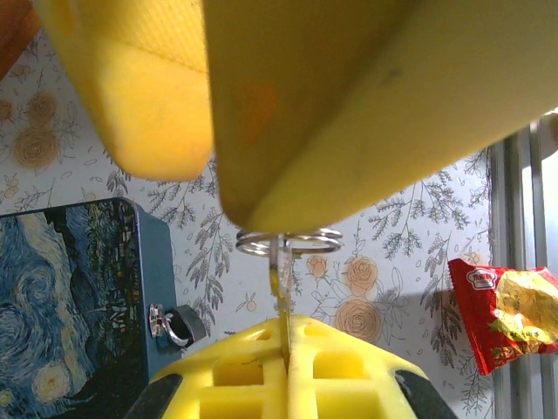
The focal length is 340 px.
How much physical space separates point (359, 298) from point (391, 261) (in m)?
0.043

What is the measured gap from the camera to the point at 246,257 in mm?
299

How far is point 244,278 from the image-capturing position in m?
0.295

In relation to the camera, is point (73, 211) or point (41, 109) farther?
point (41, 109)

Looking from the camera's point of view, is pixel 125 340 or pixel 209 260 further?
pixel 209 260

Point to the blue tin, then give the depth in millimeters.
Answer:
(61, 297), 220 millimeters

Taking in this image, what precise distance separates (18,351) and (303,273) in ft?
0.675

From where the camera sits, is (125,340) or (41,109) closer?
(125,340)

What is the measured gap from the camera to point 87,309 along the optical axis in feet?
0.716

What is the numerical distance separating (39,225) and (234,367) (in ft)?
0.735

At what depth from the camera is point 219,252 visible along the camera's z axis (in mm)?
300

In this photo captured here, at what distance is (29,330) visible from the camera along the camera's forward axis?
0.216 meters

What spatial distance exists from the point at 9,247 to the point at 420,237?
315 mm

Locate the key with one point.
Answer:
(281, 281)

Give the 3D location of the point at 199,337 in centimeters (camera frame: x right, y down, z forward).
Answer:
(-6.6, 10.1, 26.9)

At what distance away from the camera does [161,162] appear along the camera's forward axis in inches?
2.38

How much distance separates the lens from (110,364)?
8.31 inches

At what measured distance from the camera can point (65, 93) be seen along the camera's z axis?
1.104ft

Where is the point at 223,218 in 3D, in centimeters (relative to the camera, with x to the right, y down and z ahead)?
(-5.3, 0.8, 30.7)
